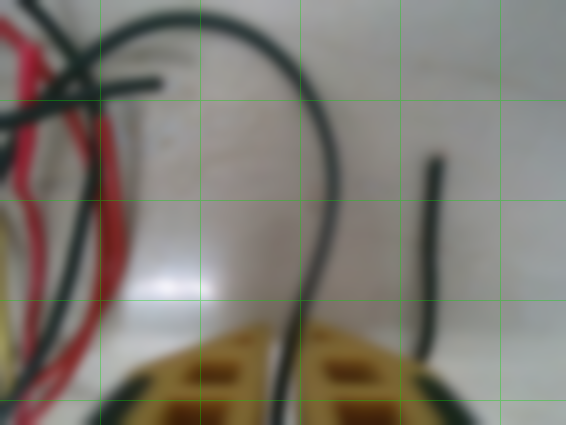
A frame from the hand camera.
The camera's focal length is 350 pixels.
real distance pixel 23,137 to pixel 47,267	0.039 m.
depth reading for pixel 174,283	0.103 m.
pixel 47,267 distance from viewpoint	0.104 m.
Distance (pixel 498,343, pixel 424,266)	0.034 m.
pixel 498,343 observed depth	0.101 m.
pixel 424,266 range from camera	0.096 m.
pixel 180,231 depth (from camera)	0.099 m.
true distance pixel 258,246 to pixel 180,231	0.022 m.
